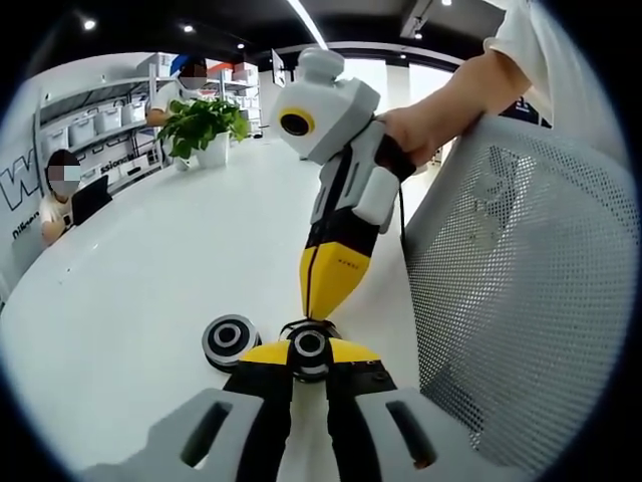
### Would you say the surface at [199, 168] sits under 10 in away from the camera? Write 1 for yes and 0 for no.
0

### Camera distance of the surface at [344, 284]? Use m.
0.122 m

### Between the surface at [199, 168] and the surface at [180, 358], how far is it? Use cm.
82.5 cm

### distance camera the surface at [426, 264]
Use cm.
19.5 cm

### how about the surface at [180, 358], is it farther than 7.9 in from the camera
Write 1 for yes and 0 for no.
0

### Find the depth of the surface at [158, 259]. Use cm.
23.3 cm

